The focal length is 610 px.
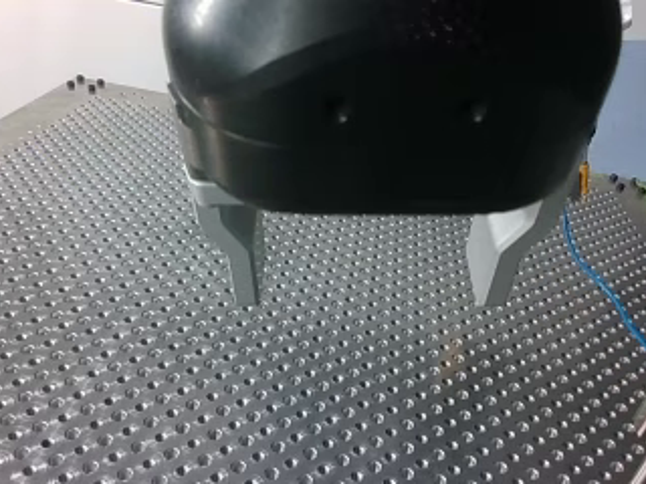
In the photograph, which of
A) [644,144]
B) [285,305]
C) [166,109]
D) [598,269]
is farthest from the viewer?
[644,144]

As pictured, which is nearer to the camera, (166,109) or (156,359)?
(156,359)

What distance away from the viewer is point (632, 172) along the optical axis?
2.944 ft

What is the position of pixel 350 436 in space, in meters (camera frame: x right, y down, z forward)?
(0.017, 0.125, 0.390)

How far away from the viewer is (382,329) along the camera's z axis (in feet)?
1.627

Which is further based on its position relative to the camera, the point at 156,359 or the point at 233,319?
the point at 233,319

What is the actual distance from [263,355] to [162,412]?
8.6 centimetres

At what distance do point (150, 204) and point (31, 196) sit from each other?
0.109 meters

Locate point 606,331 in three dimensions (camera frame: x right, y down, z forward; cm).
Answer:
(24.8, 7.9, 53.6)

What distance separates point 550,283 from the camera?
0.595 m

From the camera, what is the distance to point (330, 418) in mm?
402

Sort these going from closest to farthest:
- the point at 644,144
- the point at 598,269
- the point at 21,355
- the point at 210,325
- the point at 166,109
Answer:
the point at 21,355, the point at 210,325, the point at 598,269, the point at 166,109, the point at 644,144

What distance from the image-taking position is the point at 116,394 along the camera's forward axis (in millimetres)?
392

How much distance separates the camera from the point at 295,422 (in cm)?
39.3

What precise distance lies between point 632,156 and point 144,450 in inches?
32.41

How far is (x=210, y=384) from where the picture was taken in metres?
0.412

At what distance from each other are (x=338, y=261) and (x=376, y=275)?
39 mm

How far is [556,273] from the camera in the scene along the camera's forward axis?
2.017 ft

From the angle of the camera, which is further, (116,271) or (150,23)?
(150,23)

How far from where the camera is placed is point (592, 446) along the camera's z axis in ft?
1.356

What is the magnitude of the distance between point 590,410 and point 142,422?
31.4 centimetres

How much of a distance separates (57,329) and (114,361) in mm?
54

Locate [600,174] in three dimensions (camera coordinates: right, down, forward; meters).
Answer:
(0.396, -0.096, 0.882)
